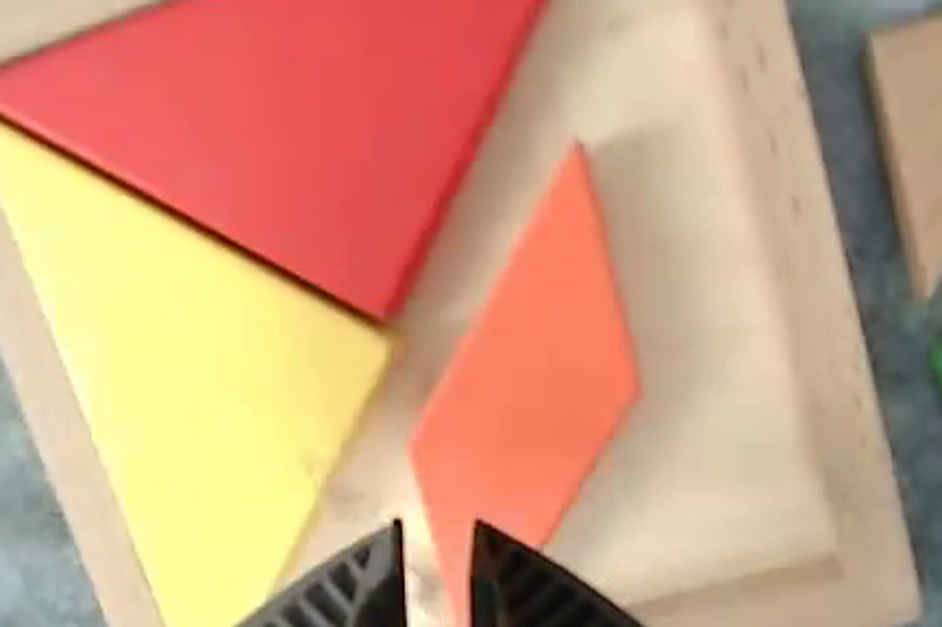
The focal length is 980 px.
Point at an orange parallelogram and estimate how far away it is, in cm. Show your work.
Location: (538, 342)
Opposite edges: (450, 361), (605, 449)
Size in pixels = sqrt((605 - 450)^2 + (449 - 361)^2) = 178 px
Physical size ≈ 2.6 cm
Distance = focal length * physical size / size in pixels = 980 * 2.6 / 178 = 14.3 cm
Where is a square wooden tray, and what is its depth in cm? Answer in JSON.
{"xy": [784, 244], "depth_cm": 13.5}
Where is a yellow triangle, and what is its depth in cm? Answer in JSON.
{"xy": [186, 388], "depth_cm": 14.6}
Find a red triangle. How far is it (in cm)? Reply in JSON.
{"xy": [292, 103], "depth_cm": 13.5}
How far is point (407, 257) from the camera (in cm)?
13.8
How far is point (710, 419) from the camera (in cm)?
14.5
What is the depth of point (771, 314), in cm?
14.0
